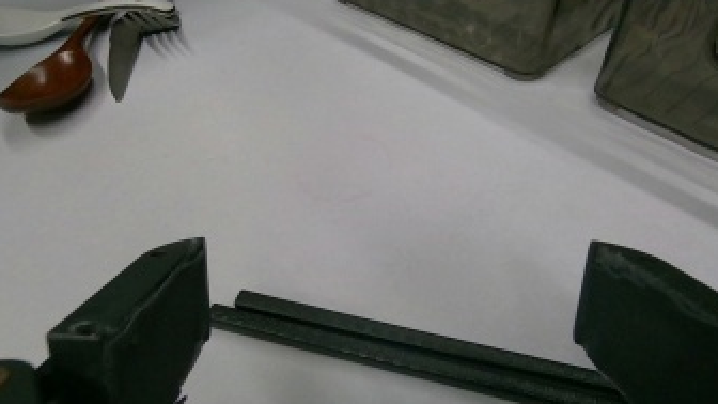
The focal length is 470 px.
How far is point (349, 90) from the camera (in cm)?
22.4
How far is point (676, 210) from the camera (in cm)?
15.5
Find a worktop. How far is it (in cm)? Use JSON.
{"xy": [342, 172], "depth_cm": 18.8}
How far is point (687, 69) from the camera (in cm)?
15.8
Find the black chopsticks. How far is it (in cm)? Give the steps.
Location: (417, 355)
Edge pixels: (425, 377), (436, 334)
Size in the image = sqrt((436 - 425)^2 + (377 - 334)^2) = 44 px
True size: about 1.3 cm
Depth = focal length * true size / size in the image = 470 * 1.3 / 44 = 13.9 cm
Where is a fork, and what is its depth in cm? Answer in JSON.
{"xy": [144, 13], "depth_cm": 29.6}
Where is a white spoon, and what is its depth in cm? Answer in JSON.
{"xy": [22, 22], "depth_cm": 30.0}
